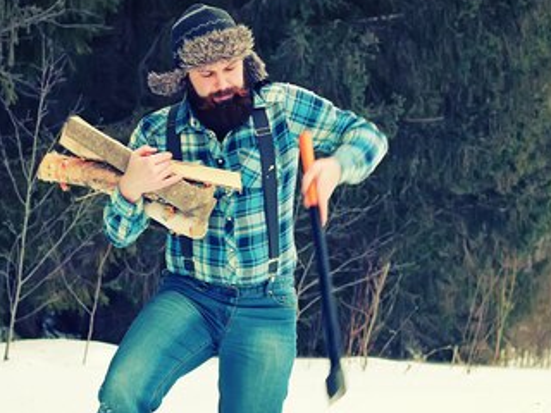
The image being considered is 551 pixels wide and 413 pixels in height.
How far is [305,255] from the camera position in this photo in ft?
43.3

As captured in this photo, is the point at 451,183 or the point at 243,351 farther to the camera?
the point at 451,183

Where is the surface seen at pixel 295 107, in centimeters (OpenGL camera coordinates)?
(7, 35, -478)

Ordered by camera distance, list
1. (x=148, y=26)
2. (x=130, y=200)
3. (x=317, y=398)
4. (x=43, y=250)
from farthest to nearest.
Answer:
1. (x=148, y=26)
2. (x=43, y=250)
3. (x=317, y=398)
4. (x=130, y=200)

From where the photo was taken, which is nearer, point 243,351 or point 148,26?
point 243,351

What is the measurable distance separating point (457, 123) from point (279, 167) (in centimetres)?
1024

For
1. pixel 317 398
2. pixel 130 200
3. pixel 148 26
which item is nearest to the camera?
pixel 130 200

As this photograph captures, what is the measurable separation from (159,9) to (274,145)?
8.85 meters

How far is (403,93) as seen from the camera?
46.2 feet

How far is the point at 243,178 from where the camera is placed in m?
4.61

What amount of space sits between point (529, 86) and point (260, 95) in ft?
38.5

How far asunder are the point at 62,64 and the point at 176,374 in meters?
7.58

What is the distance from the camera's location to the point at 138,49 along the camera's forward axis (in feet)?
43.2

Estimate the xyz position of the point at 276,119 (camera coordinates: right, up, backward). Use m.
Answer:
(0.00, 0.31, -4.74)

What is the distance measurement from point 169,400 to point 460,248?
8.67m

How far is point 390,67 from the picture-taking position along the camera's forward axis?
13.8m

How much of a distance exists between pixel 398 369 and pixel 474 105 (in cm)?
608

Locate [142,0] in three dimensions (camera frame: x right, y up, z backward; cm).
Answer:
(-133, 205, -1326)

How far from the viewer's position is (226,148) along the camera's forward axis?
15.2ft

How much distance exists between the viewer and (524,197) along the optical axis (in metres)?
15.6

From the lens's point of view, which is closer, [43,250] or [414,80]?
[43,250]

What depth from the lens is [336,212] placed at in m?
13.2

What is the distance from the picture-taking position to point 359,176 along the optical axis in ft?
15.4
